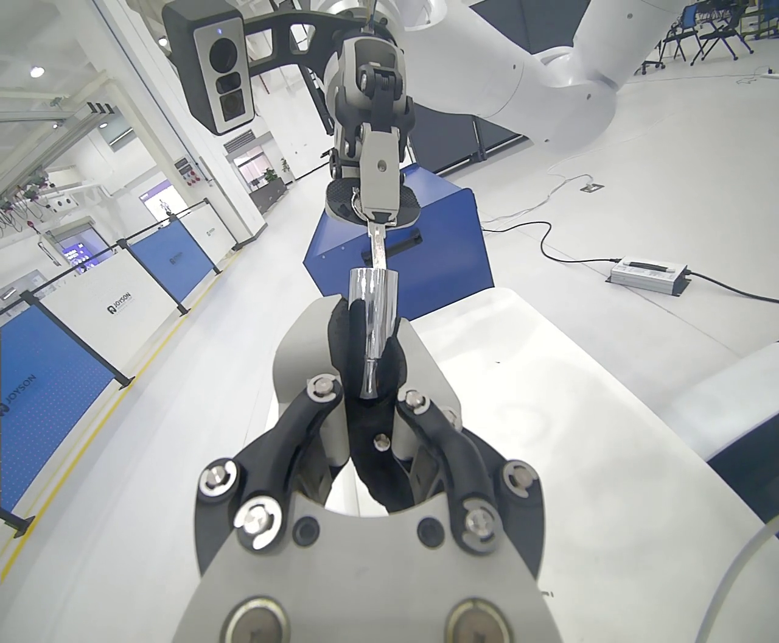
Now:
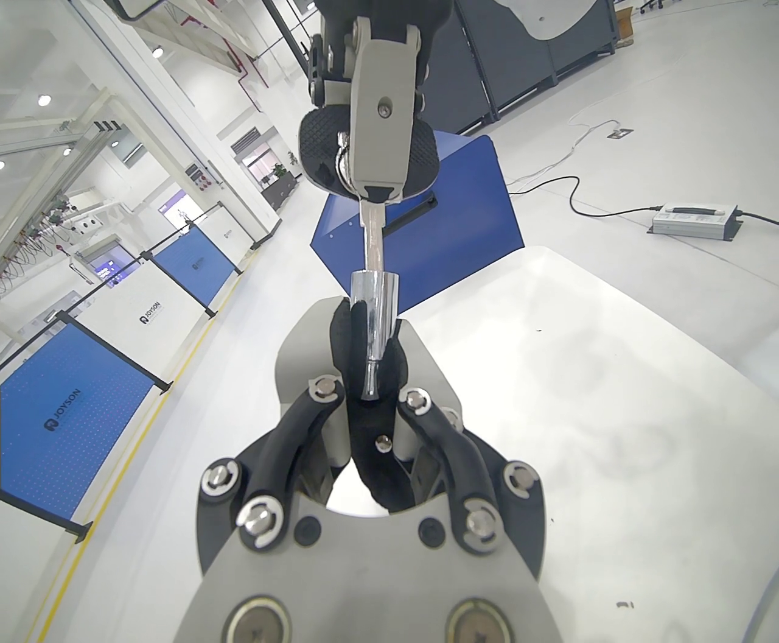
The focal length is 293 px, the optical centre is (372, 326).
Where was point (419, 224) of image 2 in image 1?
[404, 256]
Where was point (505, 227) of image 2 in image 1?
[478, 267]
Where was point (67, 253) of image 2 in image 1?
[37, 230]
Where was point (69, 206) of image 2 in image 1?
[47, 182]
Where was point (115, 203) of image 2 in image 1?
[94, 184]
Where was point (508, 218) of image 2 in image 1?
[481, 259]
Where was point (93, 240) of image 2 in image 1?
[65, 220]
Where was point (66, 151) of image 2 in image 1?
[53, 127]
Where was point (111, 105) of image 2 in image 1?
[107, 87]
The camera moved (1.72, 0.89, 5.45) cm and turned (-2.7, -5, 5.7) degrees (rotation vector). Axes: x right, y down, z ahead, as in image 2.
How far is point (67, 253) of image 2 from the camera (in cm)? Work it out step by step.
In image 1: (37, 230)
Lens distortion: too large to triangulate
Depth ≈ 433.7 cm
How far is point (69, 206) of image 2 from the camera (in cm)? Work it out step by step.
In image 1: (47, 182)
Lens distortion: too large to triangulate
Depth ≈ 448.3 cm
